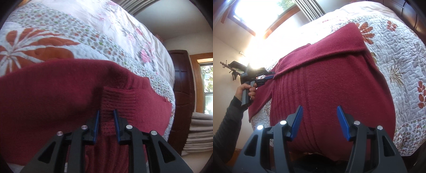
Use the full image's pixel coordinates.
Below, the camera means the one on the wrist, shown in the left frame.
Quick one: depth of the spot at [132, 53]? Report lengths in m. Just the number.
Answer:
0.563
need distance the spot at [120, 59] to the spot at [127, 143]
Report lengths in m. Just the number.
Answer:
0.256
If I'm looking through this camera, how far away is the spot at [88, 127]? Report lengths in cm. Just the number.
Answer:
7.7
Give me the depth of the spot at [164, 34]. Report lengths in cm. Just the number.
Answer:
110.8
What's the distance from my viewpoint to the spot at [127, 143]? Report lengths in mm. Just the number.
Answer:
66
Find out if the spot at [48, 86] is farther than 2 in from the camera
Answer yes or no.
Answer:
yes
